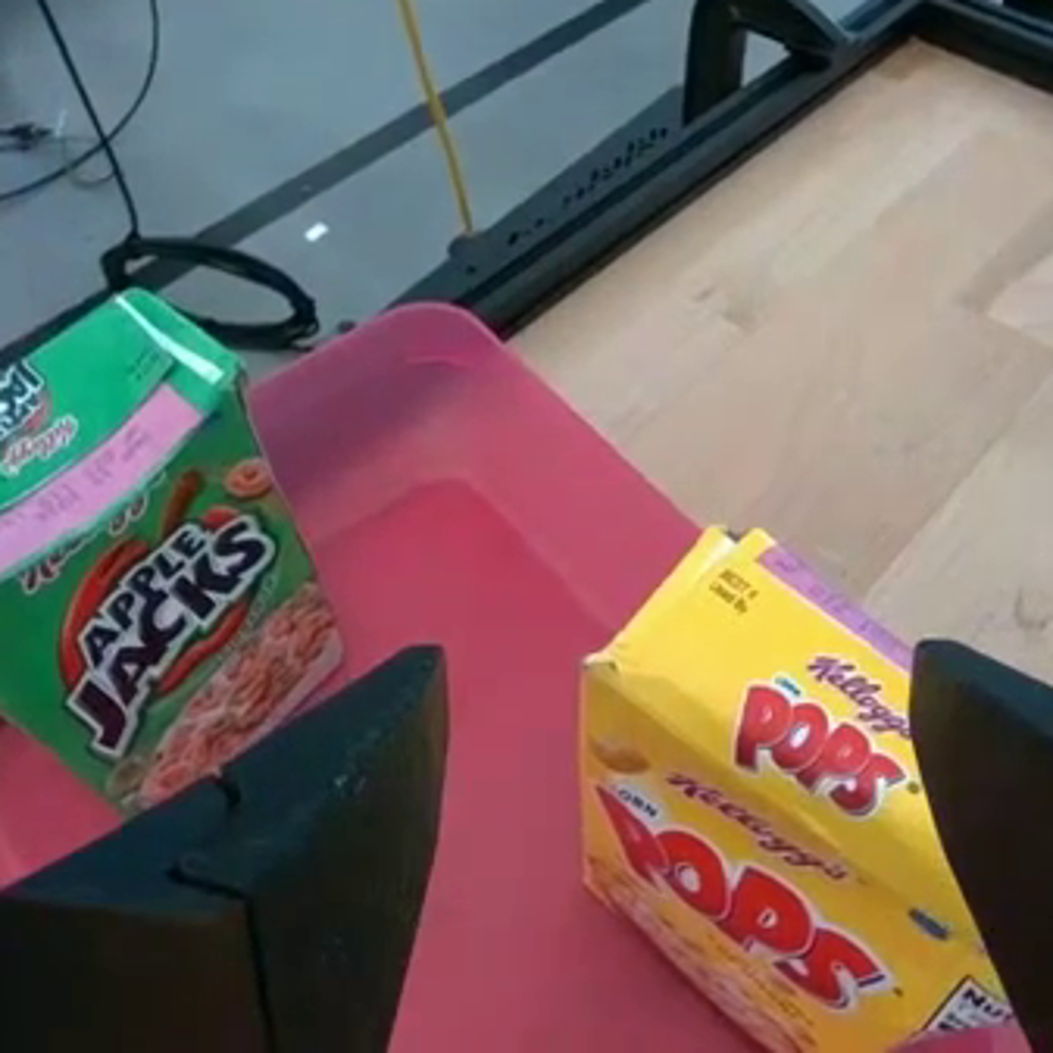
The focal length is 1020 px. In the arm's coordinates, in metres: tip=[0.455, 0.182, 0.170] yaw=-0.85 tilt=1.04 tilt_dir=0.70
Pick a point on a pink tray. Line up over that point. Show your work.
Pink tray: pixel (479, 464)
Where the gripper would land: (604, 1032)
Gap right in the picture: about -0.038 m
Gap up in the picture: about 0.161 m
Picture right, in the arm's axes = (cos(yaw), sin(yaw)) = (cos(-0.85), sin(-0.85)) = (0.660, -0.751)
Picture up, in the arm's axes = (-sin(yaw), cos(yaw)) = (0.751, 0.660)
Move = gap right * picture right + gap up * picture up = -0.038 * (0.660, -0.751) + 0.161 * (0.751, 0.660) = (0.096, 0.135) m
New position = tip + move = (0.455, 0.182) + (0.096, 0.135) = (0.551, 0.317) m
Distance to move = sqrt(0.096^2 + 0.135^2) = 0.166 m
Lined up already (within 0.02 m)? 0.166 >= 0.02, so no
